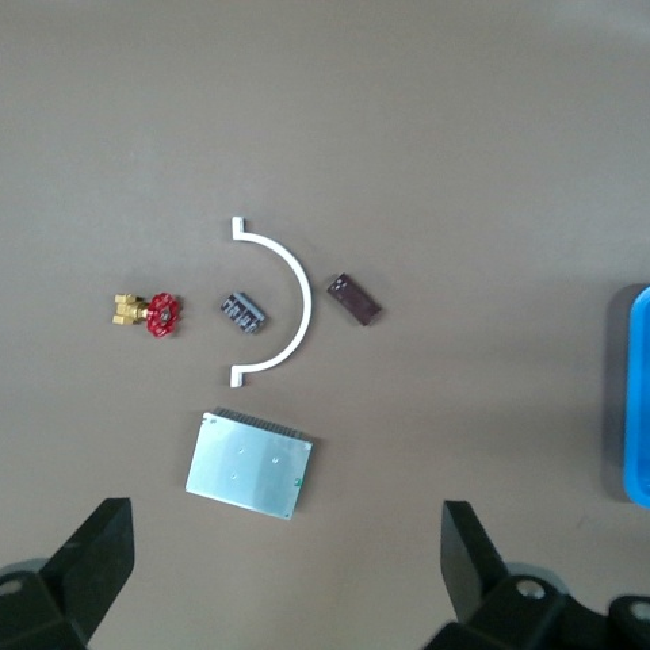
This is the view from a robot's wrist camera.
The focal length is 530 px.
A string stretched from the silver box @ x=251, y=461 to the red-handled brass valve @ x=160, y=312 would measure 20.2 cm.
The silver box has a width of 12.9 cm.
